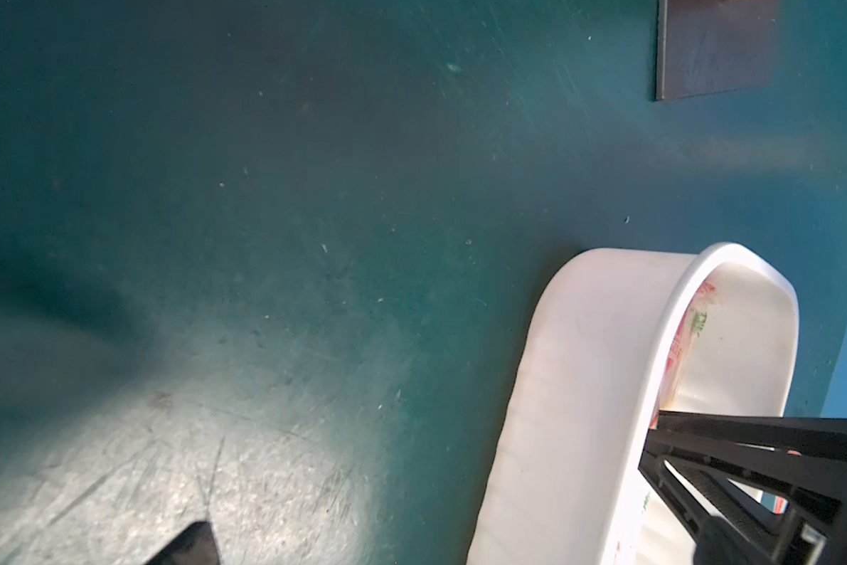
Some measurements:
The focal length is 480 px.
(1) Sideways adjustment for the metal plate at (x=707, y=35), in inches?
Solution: My estimate is 5.2 inches to the right.
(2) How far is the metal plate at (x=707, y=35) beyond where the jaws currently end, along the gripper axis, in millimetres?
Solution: Approx. 209 millimetres.
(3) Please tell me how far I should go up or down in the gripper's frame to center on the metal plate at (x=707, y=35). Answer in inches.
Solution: It's 2.5 inches up.
